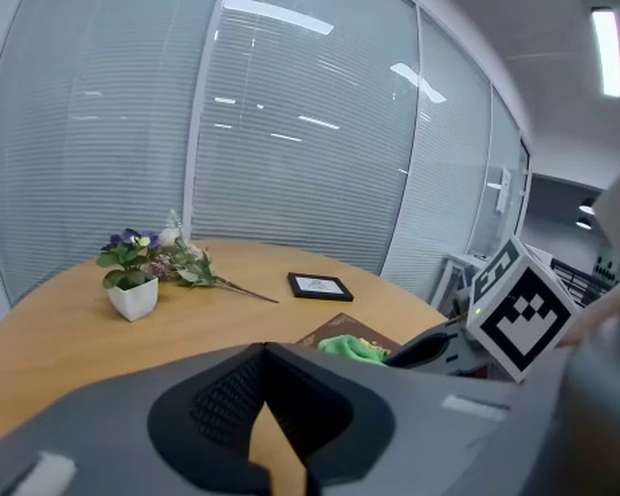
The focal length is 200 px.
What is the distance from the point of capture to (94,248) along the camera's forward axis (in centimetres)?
51.9

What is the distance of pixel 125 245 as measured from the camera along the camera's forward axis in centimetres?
21.1

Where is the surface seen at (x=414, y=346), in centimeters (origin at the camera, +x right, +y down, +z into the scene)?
(11.8, 10.7, 20.8)

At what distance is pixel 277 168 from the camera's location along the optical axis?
2.562 feet

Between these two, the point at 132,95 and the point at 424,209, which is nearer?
the point at 132,95

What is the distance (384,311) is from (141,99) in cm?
102.9

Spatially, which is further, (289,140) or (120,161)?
(289,140)

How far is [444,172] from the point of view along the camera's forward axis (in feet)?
4.116

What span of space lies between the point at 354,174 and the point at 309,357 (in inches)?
38.40

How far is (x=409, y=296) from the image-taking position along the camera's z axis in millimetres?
614

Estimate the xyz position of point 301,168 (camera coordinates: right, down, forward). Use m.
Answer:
(-0.030, -0.338, 0.826)

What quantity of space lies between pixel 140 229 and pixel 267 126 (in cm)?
64.6

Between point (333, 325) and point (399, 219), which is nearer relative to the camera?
point (333, 325)

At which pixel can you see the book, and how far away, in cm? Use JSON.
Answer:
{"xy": [332, 331], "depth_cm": 29.8}

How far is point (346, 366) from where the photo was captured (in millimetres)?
79

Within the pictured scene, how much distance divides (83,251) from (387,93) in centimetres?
158.7

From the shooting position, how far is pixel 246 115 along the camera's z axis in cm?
66.2

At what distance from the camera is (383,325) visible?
43.4 centimetres
